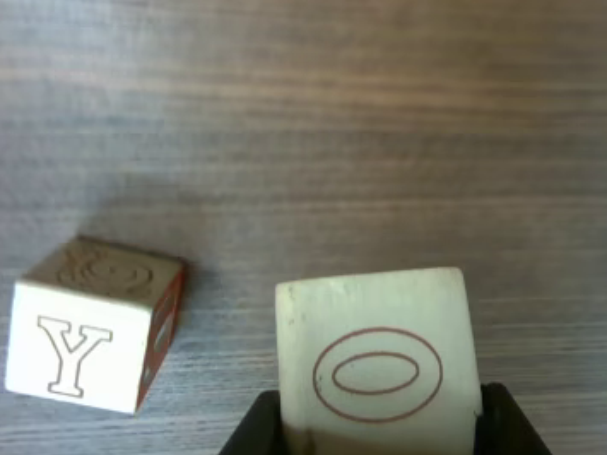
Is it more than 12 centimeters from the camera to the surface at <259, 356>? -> Yes
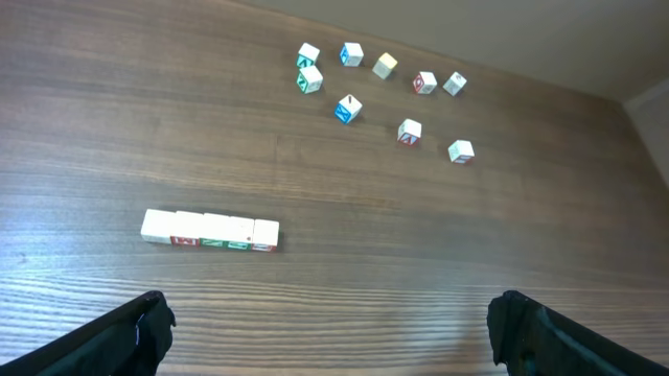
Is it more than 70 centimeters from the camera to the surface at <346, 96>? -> No
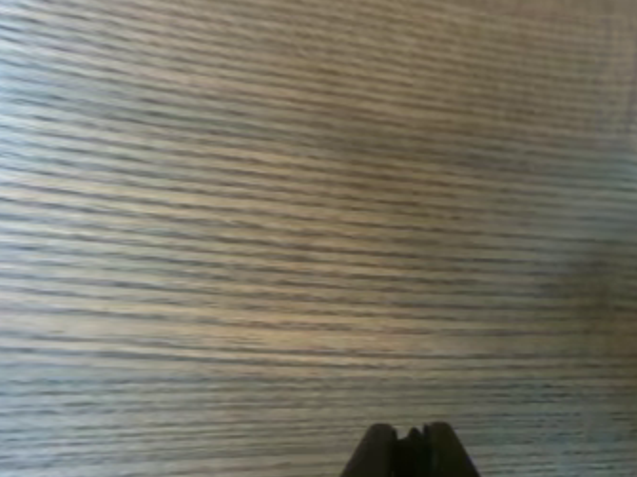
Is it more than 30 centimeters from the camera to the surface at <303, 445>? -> No
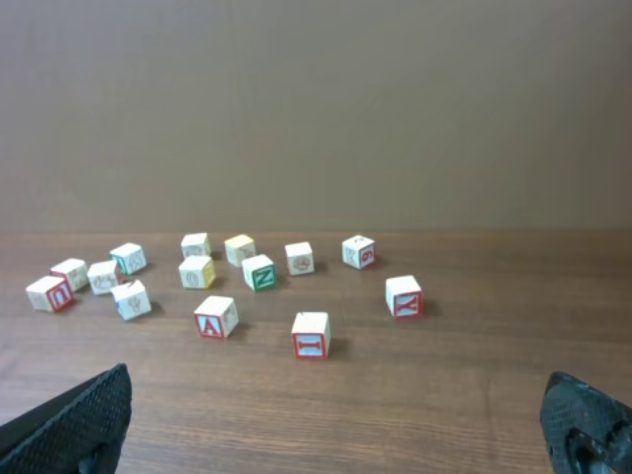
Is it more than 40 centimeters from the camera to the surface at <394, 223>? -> Yes
